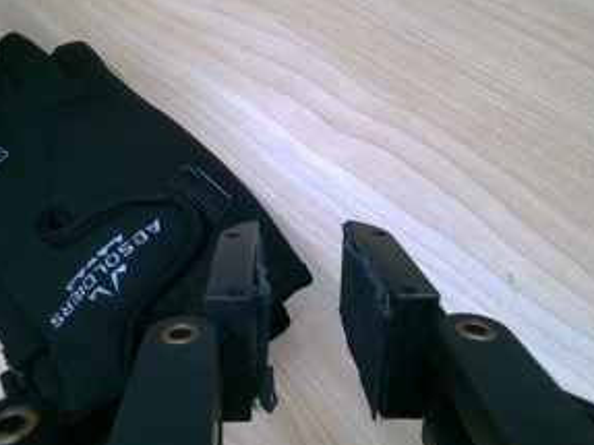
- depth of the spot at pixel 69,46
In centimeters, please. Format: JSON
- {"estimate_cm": 21.3}
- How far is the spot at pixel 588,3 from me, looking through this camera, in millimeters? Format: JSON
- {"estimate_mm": 244}
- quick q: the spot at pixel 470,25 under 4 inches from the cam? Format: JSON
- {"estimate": false}
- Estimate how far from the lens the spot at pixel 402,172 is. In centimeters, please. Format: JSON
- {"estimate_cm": 19.7}
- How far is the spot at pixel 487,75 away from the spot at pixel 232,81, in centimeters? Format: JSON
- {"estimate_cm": 12.3}
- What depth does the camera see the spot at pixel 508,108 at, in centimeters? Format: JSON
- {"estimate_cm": 21.3}
